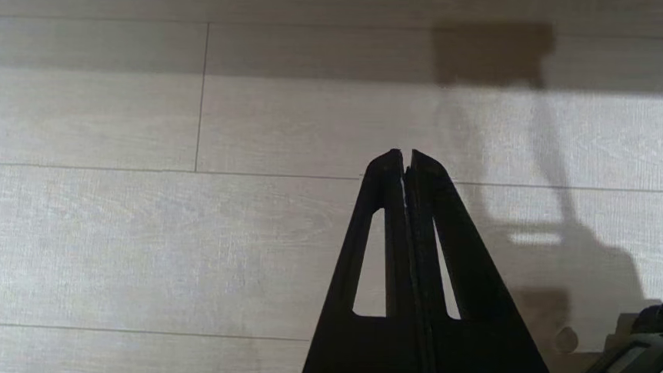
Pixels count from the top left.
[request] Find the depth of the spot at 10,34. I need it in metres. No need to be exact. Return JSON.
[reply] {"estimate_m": 0.67}
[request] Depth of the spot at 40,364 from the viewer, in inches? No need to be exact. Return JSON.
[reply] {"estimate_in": 24}
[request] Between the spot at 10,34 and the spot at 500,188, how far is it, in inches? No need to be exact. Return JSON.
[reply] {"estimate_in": 26}
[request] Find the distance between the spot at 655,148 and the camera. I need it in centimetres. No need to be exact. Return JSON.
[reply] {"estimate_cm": 59}
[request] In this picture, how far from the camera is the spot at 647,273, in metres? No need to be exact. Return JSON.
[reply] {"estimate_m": 0.57}
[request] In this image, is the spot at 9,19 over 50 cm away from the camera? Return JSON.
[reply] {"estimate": true}
